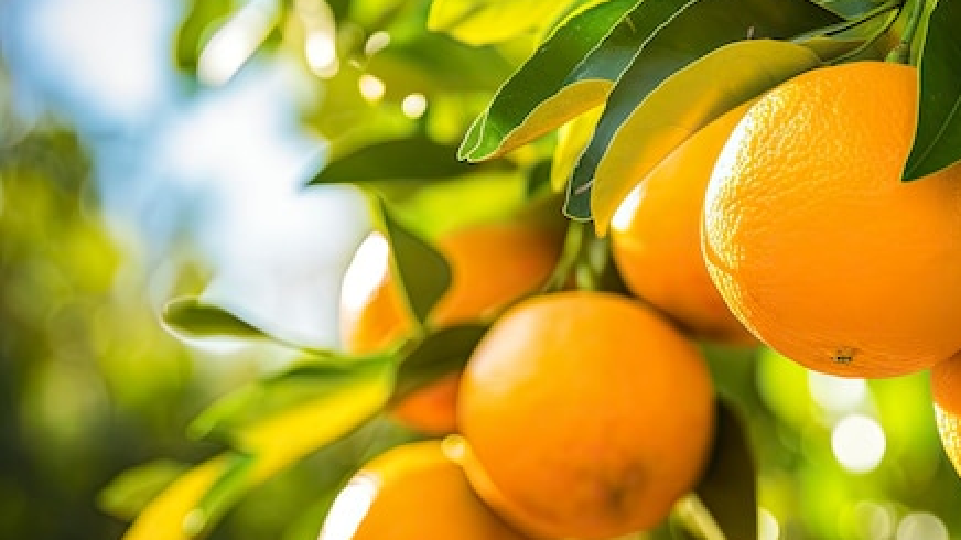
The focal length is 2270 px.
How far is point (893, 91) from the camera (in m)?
0.522
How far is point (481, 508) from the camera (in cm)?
74.7
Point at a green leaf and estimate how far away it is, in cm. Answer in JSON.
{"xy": [607, 56], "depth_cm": 55.2}
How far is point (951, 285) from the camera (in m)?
0.520
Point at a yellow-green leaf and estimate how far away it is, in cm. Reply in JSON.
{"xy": [688, 111], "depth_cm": 54.1}
